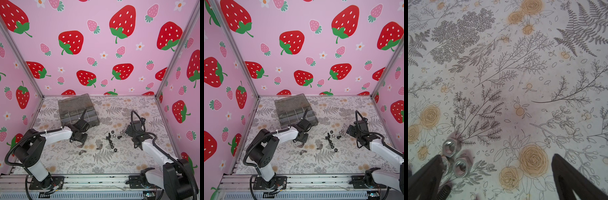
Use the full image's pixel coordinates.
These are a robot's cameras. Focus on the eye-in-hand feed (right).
How far away from the viewer does the silver nuts at (x=450, y=147) sit?
=> about 173 mm
Where is the silver nuts at (x=450, y=147) left-right relative to the gripper fingers, and how far?
=> left by 74 mm
